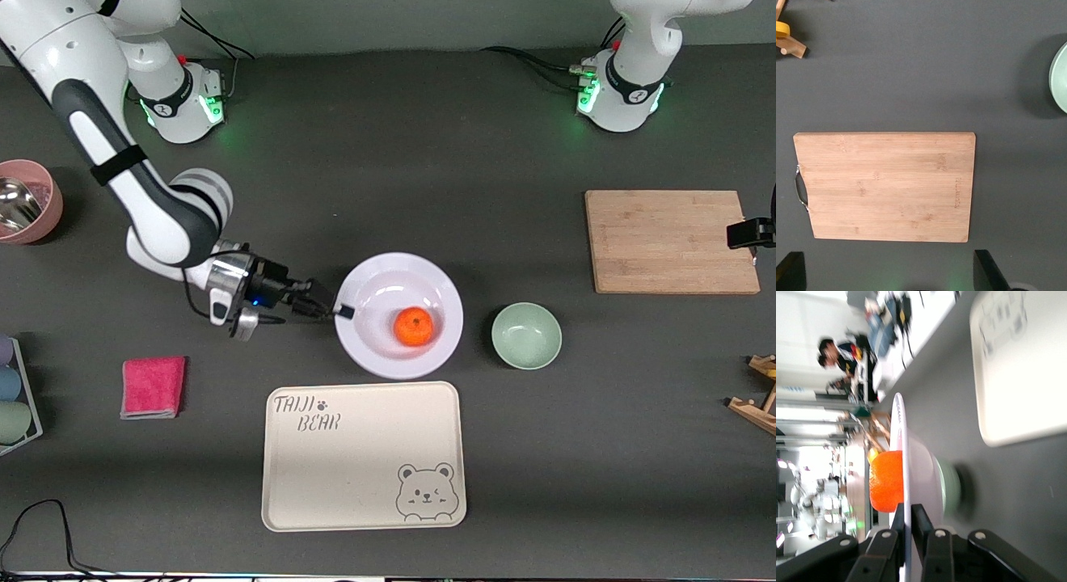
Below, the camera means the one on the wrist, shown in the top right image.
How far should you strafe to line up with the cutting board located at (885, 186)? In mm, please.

Left 34 millimeters.

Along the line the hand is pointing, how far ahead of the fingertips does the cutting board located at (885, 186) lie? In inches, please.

About 15.5 inches.

